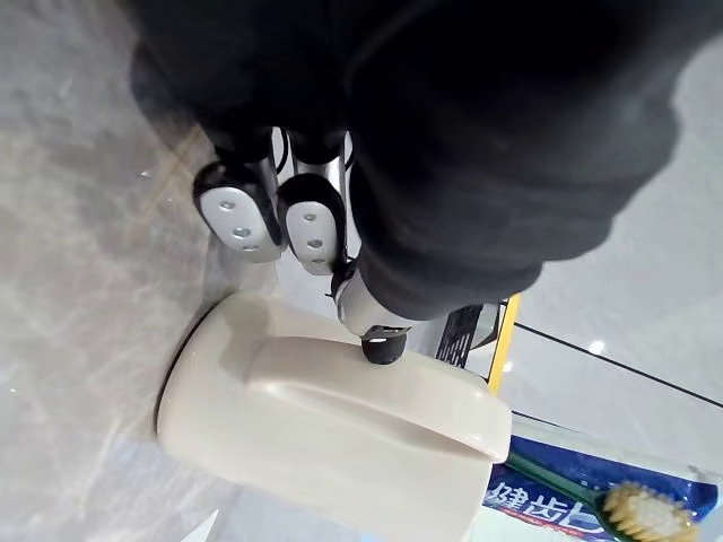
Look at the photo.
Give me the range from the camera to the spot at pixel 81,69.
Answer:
66 millimeters
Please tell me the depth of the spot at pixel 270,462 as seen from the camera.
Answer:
129 millimeters
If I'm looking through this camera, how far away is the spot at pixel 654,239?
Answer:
628 millimeters
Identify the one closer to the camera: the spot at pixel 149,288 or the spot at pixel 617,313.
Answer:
the spot at pixel 149,288
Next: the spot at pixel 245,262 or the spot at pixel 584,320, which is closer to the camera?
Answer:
the spot at pixel 245,262
